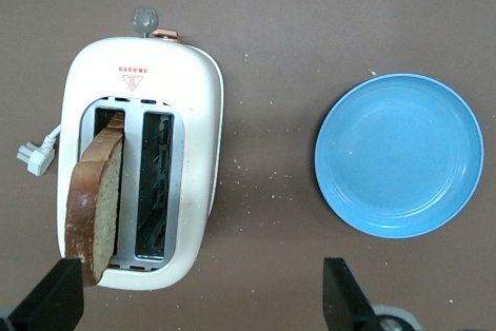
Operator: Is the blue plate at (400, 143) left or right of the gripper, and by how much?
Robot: right: 0.217 m
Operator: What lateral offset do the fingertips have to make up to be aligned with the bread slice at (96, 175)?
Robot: left: 0.082 m
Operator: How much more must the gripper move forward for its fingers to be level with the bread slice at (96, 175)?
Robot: approximately 0.116 m
